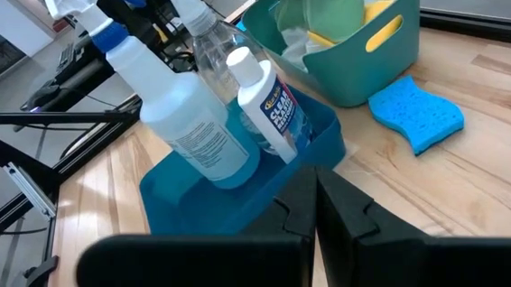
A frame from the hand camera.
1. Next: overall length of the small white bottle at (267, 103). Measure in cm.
13.3 centimeters
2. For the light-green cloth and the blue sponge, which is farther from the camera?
The light-green cloth
